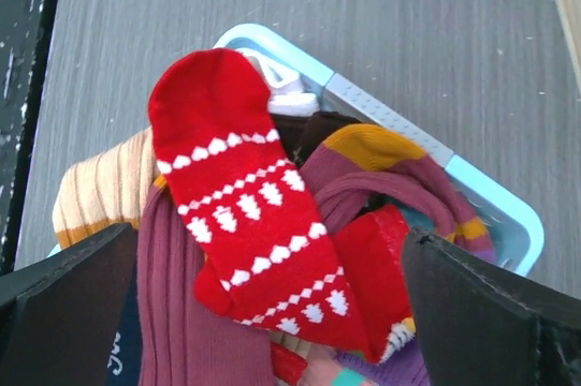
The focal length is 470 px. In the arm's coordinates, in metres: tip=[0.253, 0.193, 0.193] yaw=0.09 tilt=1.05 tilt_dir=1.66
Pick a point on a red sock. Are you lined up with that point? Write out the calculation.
Red sock: pixel (270, 281)
Where the gripper would land if lowered straight down: (265, 246)
Gap right in the picture ~ 0.001 m
Gap up in the picture ~ -0.017 m
Picture right, in the arm's axes = (cos(yaw), sin(yaw)) = (cos(0.09), sin(0.09)) = (0.996, 0.090)
Picture up, in the arm's axes = (-sin(yaw), cos(yaw)) = (-0.090, 0.996)
Move = gap right * picture right + gap up * picture up = 0.001 * (0.996, 0.090) + (-0.017) * (-0.090, 0.996) = (0.003, -0.017) m
Target = tip + move = (0.253, 0.193) + (0.003, -0.017) = (0.256, 0.176) m
Distance to move = sqrt(0.003**2 + (-0.017)**2) = 0.017 m
Lined up (within 0.02 m)? 0.017 < 0.02, so yes
